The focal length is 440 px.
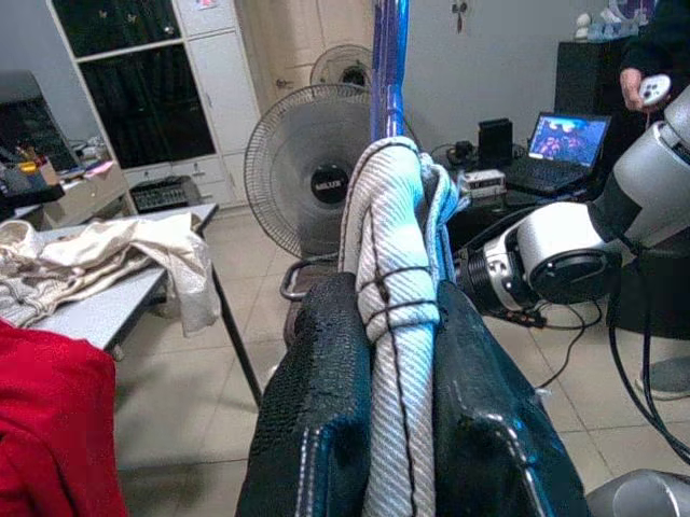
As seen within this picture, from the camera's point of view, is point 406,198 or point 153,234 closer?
point 406,198

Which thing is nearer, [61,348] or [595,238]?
[595,238]

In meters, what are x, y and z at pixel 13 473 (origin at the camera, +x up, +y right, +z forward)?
(-0.223, -0.346, 0.450)

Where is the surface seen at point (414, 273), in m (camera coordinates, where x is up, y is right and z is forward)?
(-0.003, 0.010, 0.070)

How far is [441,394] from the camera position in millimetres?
60

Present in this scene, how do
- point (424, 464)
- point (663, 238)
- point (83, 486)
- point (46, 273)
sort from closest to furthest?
point (424, 464) → point (663, 238) → point (83, 486) → point (46, 273)

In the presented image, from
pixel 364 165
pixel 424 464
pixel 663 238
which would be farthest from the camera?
pixel 663 238

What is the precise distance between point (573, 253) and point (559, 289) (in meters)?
0.032

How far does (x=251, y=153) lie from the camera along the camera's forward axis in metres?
1.103

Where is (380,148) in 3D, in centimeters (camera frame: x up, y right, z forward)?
(2.1, 0.6, 8.7)

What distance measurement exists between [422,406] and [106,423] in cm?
65.1

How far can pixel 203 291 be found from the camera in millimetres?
864

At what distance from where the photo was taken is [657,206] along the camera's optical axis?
0.290 meters

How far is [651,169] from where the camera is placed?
28.4 centimetres

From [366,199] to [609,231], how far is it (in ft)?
0.992

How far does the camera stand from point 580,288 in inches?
13.24

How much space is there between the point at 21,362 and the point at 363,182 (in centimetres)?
63.1

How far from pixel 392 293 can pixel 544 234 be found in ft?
1.016

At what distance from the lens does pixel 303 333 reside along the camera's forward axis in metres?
0.072

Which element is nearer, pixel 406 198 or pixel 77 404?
pixel 406 198

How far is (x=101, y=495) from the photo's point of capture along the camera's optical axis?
1.755 ft

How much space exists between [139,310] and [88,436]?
234 millimetres

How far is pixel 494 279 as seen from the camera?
368 millimetres
